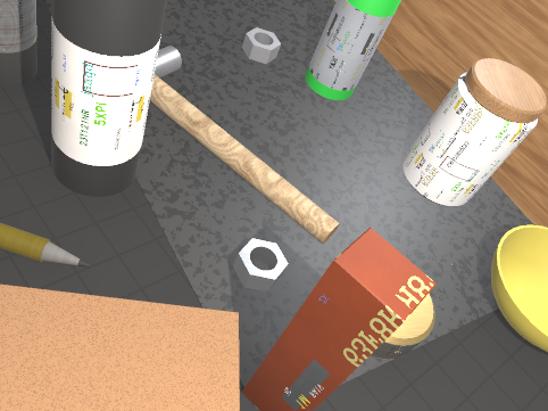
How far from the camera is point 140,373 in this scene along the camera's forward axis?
0.365 meters

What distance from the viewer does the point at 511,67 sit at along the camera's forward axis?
0.574 m

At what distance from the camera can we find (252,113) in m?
0.629

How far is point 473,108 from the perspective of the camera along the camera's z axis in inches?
21.35

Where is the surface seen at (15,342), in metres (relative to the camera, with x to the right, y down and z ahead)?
(-0.167, 0.088, 0.353)

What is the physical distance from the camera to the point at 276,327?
46.3 centimetres

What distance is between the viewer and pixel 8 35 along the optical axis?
50.2 cm

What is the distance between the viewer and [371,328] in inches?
11.52

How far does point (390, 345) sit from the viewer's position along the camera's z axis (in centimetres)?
45.3

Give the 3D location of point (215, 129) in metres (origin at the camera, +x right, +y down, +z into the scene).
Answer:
(-0.058, -0.074, 0.556)

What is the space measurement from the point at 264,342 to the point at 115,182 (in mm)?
188

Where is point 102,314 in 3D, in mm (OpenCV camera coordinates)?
(-119, 76, 384)

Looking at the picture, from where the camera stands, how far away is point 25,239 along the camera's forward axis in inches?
16.65
